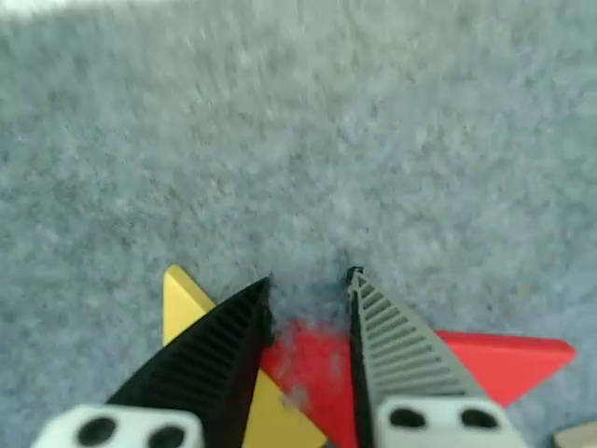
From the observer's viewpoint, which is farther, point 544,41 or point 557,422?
point 557,422

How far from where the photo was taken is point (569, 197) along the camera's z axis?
105mm

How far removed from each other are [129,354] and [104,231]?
1.42 inches

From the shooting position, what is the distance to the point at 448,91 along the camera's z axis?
0.099 metres

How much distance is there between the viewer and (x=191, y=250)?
0.368ft

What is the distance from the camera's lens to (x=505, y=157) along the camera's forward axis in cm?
10.2

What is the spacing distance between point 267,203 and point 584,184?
79mm

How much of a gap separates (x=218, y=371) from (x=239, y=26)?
3.09 inches

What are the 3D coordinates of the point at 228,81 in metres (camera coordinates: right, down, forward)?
(-0.017, -0.034, 0.102)

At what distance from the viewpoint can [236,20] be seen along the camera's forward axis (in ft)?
0.322

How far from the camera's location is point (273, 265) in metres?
0.113

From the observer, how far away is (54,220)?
0.113m

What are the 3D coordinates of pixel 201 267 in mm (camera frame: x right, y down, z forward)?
(-26, 11, 113)

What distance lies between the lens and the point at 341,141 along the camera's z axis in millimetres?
104

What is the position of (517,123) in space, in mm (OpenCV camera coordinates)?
(52, -24, 100)

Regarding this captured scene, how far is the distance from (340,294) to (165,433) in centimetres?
5.6

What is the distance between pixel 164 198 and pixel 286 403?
0.219 feet

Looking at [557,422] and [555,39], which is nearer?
[555,39]

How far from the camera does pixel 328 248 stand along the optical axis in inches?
4.36
